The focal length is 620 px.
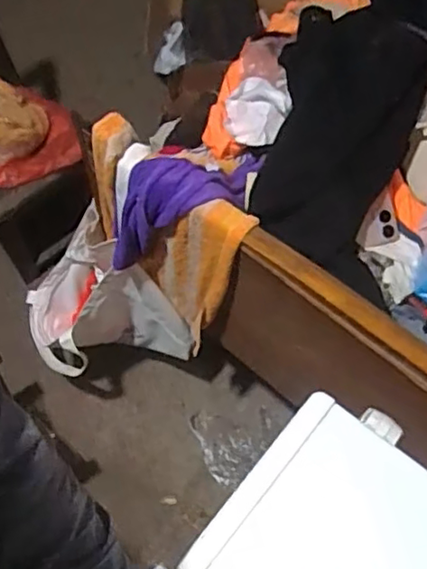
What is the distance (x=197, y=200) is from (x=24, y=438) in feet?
1.731

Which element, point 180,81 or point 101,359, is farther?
point 180,81

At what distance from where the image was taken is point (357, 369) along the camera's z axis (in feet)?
2.872

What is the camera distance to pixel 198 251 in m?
0.945

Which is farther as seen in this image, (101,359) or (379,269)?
(101,359)

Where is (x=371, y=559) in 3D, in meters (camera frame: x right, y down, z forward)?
(0.171, 0.298, 0.656)

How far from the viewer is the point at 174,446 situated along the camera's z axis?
147.1cm

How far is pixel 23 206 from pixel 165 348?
0.443 meters

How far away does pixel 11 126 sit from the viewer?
1.373 metres

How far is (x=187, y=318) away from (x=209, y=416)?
40.7 cm

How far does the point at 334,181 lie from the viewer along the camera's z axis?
104.9 centimetres

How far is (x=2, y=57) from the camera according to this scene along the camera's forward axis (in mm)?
1431

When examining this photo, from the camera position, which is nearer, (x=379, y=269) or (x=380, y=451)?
(x=380, y=451)

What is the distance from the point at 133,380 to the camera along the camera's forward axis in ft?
5.146

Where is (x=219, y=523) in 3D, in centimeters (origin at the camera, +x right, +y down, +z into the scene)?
(0.7, 24.8, 62.2)

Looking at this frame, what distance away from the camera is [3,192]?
137.9 cm

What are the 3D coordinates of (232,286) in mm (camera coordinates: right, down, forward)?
(26, 6, 951)

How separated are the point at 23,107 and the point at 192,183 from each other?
686 mm

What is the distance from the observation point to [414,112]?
1.083 meters

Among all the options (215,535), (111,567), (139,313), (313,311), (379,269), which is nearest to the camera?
(111,567)

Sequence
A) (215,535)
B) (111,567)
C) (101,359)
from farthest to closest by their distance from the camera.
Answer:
1. (101,359)
2. (215,535)
3. (111,567)

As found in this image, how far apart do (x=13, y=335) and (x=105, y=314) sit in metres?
0.422

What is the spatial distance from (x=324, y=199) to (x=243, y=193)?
0.425 ft
